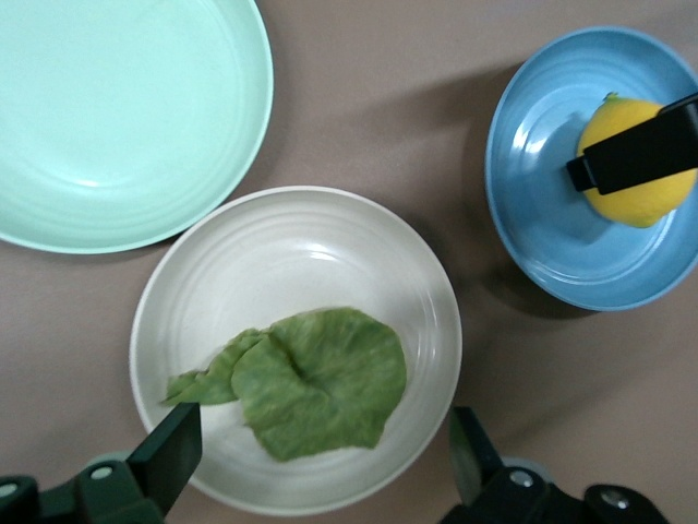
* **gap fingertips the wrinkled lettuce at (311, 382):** 4 in
